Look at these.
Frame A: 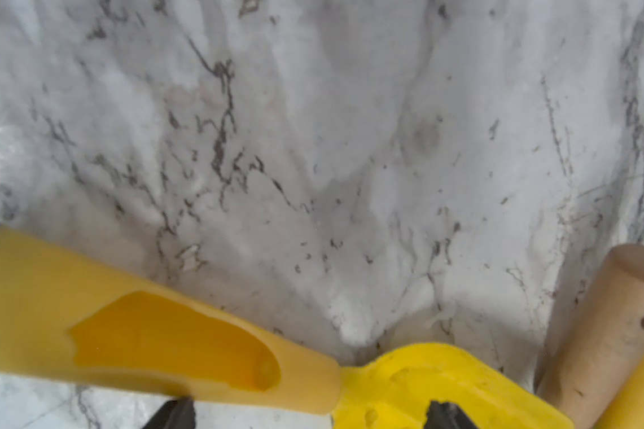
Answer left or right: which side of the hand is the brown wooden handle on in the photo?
right
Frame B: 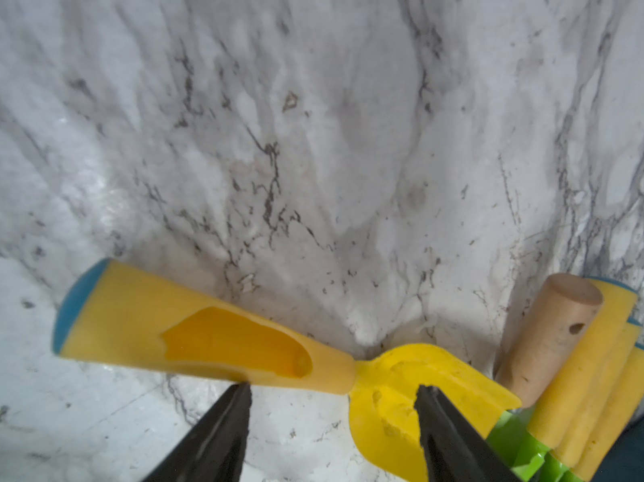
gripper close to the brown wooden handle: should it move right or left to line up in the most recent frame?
right
